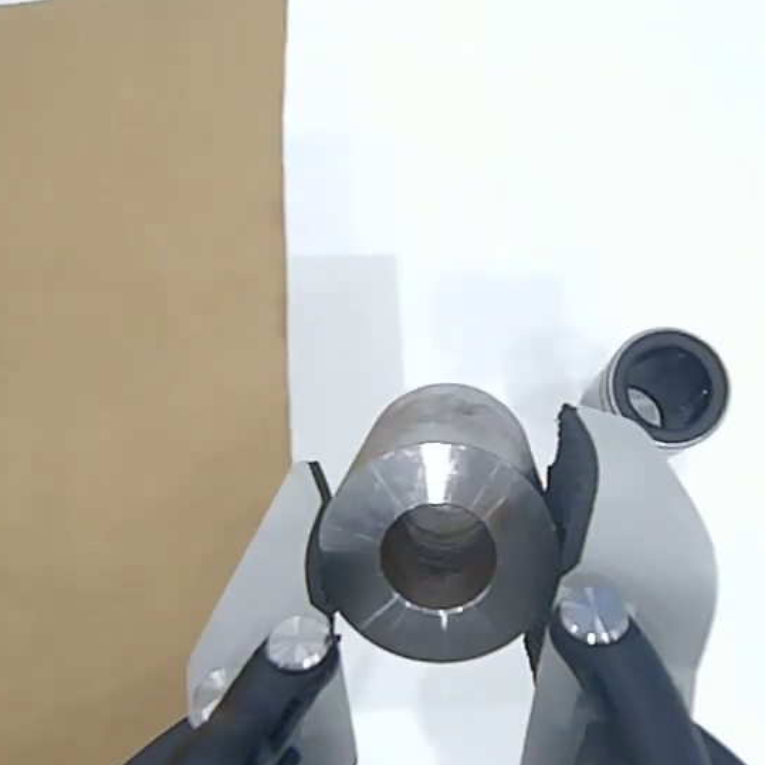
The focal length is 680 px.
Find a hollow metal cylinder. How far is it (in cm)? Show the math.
Pixel: (437, 530)
Endpoints: (323, 562), (541, 494)
Span in the image = √((541 − 323)² + (562 − 494)²) = 228 px
Real span ≈ 3.5 cm
Distance from the camera = focal length × real span ÷ span in the image = 680 × 3.5 ÷ 228 = 10.4 cm
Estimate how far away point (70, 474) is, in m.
0.177
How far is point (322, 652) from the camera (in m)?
0.089
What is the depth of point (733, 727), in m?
0.324
